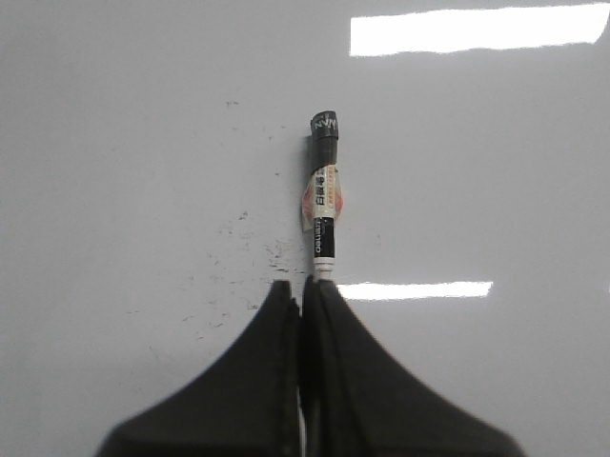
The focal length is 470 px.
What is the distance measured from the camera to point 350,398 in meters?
0.07

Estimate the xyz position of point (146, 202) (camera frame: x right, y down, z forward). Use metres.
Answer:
(-0.119, -0.004, 0.351)

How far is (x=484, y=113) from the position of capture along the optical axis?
0.37 meters

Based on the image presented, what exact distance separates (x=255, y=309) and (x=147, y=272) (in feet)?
0.27

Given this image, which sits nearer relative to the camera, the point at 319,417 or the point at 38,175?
the point at 319,417

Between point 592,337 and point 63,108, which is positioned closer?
point 592,337

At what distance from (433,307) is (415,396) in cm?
27.7

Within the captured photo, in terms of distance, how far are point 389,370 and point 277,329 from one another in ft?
0.08

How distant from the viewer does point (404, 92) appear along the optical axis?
371 mm

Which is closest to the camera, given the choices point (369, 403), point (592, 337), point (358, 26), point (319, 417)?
point (369, 403)

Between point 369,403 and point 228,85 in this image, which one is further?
point 228,85

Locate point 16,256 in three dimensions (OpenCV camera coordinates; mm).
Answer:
(-210, 36, 342)

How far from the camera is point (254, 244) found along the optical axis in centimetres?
34.4

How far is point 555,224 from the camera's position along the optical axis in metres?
0.35

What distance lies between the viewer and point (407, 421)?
0.06m

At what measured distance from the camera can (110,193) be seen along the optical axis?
352mm

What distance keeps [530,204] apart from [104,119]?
331 millimetres

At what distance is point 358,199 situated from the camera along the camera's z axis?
1.157 feet

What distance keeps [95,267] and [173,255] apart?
0.184ft

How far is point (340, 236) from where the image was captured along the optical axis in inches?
13.63

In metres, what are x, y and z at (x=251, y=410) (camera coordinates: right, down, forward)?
(-0.007, 0.027, 0.063)

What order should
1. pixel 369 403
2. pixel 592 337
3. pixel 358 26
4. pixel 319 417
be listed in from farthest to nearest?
pixel 358 26, pixel 592 337, pixel 319 417, pixel 369 403

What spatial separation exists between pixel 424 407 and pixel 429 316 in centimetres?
27.9
